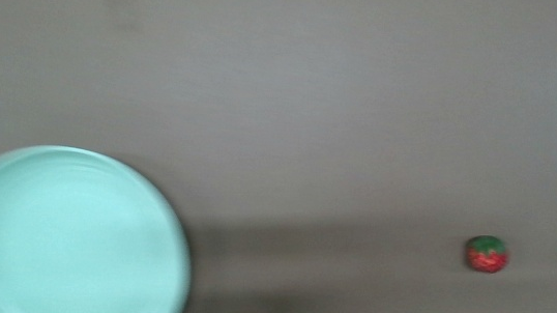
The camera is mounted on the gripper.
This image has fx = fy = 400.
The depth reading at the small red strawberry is 0.349m.
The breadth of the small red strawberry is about 0.034m.
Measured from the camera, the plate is 0.356m away.
